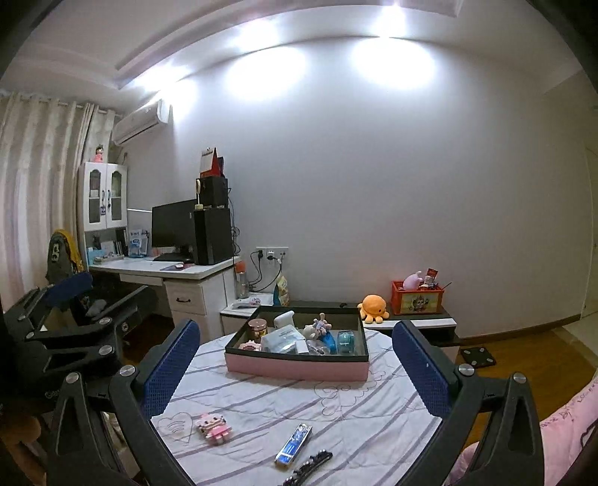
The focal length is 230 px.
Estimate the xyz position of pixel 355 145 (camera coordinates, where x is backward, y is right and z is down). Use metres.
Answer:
(-1.389, 0.418, -0.750)

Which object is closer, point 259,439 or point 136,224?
point 259,439

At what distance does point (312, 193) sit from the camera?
151.3 cm

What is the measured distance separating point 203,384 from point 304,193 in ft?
4.47

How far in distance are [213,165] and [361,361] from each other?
1467mm

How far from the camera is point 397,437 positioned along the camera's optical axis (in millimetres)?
224

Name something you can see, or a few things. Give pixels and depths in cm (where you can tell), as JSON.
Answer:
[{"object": "low cabinet", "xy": [411, 321]}, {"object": "white desk", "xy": [140, 267], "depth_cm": 145.9}, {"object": "striped white cloth", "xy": [299, 404], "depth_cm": 32.7}, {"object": "black hair clip", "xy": [310, 463]}, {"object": "blue tube", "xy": [293, 445], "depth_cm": 23.0}]

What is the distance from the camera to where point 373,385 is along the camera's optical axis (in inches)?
13.95

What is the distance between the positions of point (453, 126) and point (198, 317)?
2.18m

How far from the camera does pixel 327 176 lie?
4.826ft

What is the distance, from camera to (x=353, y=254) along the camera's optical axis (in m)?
1.52

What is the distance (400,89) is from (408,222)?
3.308 feet

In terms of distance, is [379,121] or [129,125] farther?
[129,125]

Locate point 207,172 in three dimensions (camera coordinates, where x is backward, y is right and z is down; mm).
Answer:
(-1402, -583, -566)

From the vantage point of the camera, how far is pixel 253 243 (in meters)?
1.67

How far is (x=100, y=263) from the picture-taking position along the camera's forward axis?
1577 mm

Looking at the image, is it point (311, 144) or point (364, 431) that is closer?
point (364, 431)

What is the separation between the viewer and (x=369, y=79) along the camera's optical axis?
1262mm
